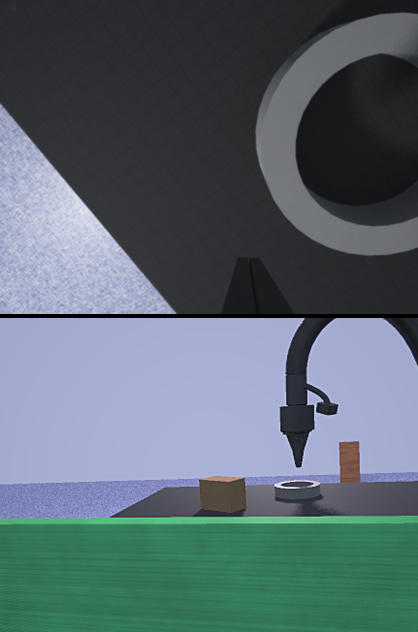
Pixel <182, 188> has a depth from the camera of 19 cm.
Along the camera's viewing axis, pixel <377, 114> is 18 cm out.
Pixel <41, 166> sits 90 cm from the camera.
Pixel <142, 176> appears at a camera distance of 19 cm.
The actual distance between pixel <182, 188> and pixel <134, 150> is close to 3 cm.
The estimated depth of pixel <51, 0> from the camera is 17 cm.
